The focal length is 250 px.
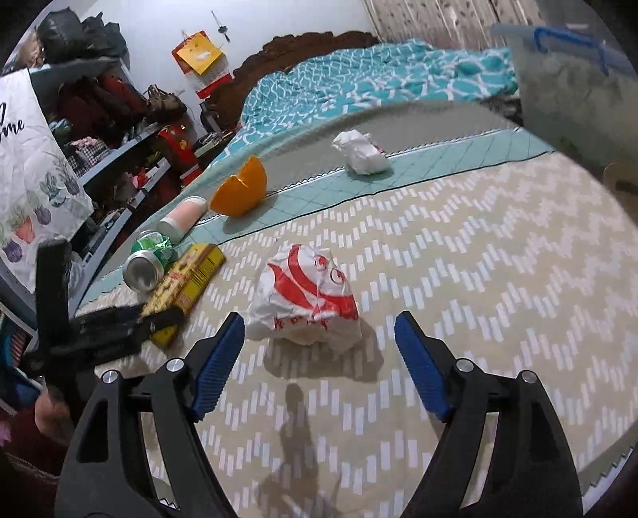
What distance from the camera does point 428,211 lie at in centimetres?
19.5

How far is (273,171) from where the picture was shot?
1.369 ft

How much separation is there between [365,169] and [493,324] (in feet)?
0.681

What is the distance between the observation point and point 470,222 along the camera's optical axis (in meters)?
0.168

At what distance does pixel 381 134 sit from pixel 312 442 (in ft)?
1.354

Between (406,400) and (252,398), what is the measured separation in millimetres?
97

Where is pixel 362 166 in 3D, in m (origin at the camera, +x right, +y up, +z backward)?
(0.049, 0.100, -0.259)

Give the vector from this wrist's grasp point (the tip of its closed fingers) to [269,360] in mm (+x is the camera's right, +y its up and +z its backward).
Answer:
(-35, -35, -27)

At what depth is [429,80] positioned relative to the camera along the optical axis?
545 millimetres

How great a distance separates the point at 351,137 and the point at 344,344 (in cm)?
22.4

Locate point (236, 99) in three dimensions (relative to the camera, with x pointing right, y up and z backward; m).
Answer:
(-0.752, 1.433, -1.823)

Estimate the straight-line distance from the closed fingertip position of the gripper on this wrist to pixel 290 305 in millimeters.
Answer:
25

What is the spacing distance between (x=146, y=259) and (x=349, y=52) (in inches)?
84.62

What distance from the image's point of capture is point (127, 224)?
1.170 meters

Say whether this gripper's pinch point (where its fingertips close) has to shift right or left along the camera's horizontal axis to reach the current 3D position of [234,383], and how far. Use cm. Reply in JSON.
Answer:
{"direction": "left", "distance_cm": 6.1}

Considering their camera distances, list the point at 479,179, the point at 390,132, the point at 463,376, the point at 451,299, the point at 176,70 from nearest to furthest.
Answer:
the point at 463,376 → the point at 451,299 → the point at 479,179 → the point at 390,132 → the point at 176,70

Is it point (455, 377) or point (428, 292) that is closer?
point (455, 377)

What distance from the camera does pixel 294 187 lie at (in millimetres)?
330

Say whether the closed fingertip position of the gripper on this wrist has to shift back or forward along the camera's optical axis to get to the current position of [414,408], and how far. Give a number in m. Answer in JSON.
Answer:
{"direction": "back", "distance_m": 0.028}

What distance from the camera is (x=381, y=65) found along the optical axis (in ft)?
4.021

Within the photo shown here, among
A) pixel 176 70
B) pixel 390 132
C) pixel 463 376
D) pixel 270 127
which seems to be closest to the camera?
pixel 463 376

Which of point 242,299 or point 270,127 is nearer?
point 242,299

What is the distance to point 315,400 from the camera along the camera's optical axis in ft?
0.412

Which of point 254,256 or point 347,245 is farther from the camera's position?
point 254,256

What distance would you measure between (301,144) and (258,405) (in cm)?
47.8

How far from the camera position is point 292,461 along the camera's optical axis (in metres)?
0.101

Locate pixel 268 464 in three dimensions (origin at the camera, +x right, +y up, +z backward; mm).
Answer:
(-30, -122, -103)
